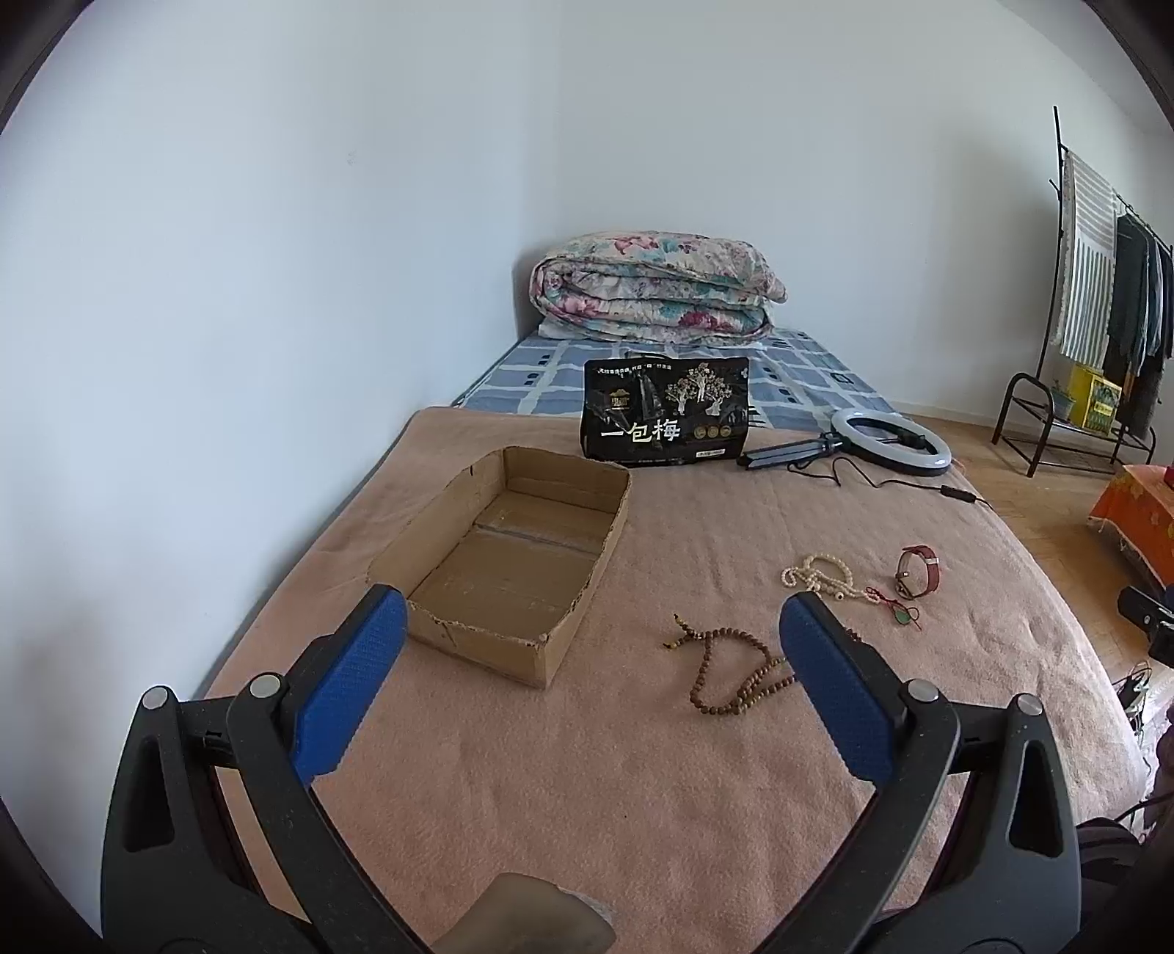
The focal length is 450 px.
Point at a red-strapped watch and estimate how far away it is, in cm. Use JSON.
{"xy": [923, 551], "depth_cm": 37.0}
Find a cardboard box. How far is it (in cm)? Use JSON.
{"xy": [499, 568], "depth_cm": 43.2}
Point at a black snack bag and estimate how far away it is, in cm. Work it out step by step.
Pixel: (650, 409)
Edge pixels: (664, 357), (664, 464)
Apparent span = 464 - 357 = 107 px
True span ≈ 14.7 cm
Distance from the camera = focal length · true span / apparent span = 450 · 14.7 / 107 = 61.8 cm
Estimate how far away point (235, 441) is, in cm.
34.3
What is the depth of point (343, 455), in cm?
53.5
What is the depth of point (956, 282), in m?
1.397
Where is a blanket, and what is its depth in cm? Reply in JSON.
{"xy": [633, 286], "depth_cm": 121.7}
